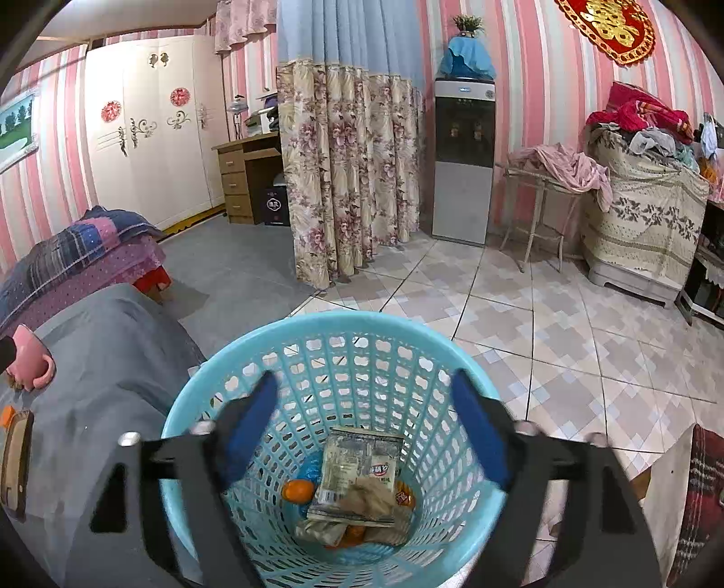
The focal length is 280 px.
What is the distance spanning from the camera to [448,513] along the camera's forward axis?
175 millimetres

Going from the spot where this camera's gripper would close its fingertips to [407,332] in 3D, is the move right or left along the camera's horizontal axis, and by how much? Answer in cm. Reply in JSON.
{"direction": "right", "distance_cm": 3.9}

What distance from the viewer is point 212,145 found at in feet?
7.626

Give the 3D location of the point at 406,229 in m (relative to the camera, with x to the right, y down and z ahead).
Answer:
(0.239, -0.374, 1.501)

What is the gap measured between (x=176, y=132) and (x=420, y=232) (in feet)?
8.183

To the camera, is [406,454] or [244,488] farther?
[406,454]

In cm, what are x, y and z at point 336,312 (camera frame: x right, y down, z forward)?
(-2.5, 1.5, 27.0)

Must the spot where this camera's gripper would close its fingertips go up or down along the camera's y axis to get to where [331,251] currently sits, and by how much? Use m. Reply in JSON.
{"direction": "up", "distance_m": 0.225}

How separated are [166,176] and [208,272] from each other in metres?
1.467

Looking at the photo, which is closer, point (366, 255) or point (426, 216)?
point (366, 255)

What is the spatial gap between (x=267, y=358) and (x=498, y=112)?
1931mm

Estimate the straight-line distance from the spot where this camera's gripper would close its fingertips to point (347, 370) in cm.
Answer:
17.1

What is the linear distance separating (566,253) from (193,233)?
3.051 metres

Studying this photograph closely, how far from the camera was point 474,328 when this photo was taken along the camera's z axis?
991 millimetres

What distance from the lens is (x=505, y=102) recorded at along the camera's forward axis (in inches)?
50.94

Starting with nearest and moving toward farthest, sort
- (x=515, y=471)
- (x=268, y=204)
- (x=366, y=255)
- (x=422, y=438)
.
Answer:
(x=515, y=471), (x=422, y=438), (x=366, y=255), (x=268, y=204)

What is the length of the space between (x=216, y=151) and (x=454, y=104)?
2426mm

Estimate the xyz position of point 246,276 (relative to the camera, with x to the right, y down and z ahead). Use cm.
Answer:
(-62.8, -11.4, 142.1)

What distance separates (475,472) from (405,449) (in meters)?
0.169

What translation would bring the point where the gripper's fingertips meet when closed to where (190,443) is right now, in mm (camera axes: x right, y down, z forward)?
(-51, 6, -68)

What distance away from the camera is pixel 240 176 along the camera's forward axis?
1.967m

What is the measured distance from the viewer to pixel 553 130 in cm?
123.1

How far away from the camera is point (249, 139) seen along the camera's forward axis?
173.2cm

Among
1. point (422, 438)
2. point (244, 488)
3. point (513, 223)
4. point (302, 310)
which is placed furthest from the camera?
point (513, 223)

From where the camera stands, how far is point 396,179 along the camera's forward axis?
1.329 meters

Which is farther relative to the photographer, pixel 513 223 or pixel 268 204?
pixel 268 204

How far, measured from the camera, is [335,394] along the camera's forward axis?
31.1 cm
